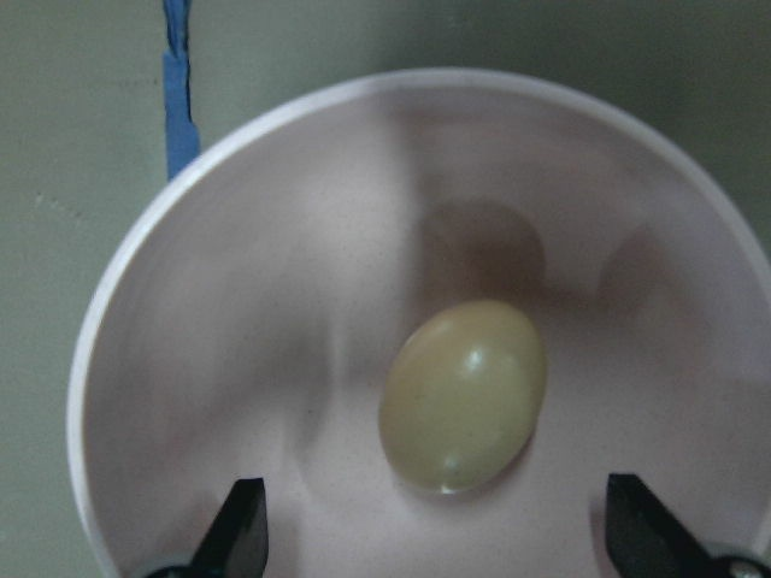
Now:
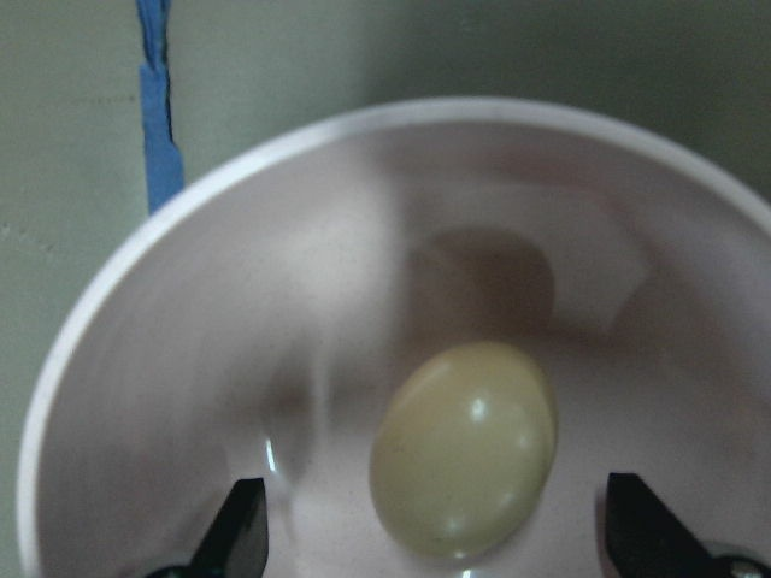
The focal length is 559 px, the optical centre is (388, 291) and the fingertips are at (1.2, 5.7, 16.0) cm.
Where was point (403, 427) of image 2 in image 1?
[408, 378]
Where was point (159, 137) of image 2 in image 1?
[179, 117]
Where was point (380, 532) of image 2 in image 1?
[385, 472]
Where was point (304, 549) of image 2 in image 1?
[318, 493]
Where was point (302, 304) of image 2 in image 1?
[316, 267]
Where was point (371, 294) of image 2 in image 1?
[381, 260]
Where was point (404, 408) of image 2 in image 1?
[409, 362]
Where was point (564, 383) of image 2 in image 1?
[553, 343]
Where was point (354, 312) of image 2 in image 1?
[364, 277]
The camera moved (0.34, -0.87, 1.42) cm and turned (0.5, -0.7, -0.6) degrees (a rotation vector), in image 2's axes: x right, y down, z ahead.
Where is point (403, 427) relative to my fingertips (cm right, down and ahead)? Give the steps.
Same point in image 1: (408, 378)
Lens distortion: small
Without the rotation = (408, 378) rotated by (-0.5, 0.7, 0.6) degrees = (414, 383)
Parallax in y = 383 - 427 = -44 px
Pixels from centre = 383 - 291 = 92 px
Depth = (focal length * move down - pixels from centre * move ahead) / parallax = (559 * (-0.87) - 92 * 1.42) / (-44) = (-486.33 - 130.64) / (-44) = -616.97 / (-44) = 14.0 cm
Right of the camera = (x - centre x) * depth / focal length = (403 - 388) * 14.0 / 559 = 0.4 cm
Down from the camera = (y - centre y) * depth / focal length = (427 - 291) * 14.0 / 559 = 3.4 cm
Offset = (right, down, depth) - fingertips = (0.4, 3.4, 14.0) - (1.2, 5.7, 16.0) = (-0.8, -2.3, -2.0) cm
Would the fingertips close on that exact spot? no
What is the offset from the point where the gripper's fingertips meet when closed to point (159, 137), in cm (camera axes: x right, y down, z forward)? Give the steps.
Same point in image 1: (179, 117)
Lens distortion: small
Without the rotation = (179, 117) rotated by (-0.5, 0.7, 0.6) degrees = (189, 121)
Parallax in x = 189 - 159 = 30 px
Pixels from centre = 189 - 388 = -199 px
Depth = (focal length * move right - pixels from centre * move ahead) / parallax = (559 * 0.34 - (-199) * 1.42) / 30 = (190.06 - (-282.58)) / 30 = 472.64 / 30 = 15.8 cm
Right of the camera = (x - centre x) * depth / focal length = (159 - 388) * 15.8 / 559 = -6.5 cm
Down from the camera = (y - centre y) * depth / focal length = (137 - 291) * 15.8 / 559 = -4.4 cm
Offset = (right, down, depth) - fingertips = (-6.5, -4.4, 15.8) - (1.2, 5.7, 16.0) = (-7.7, -10.1, -0.2) cm
Would the fingertips close on that exact spot? no
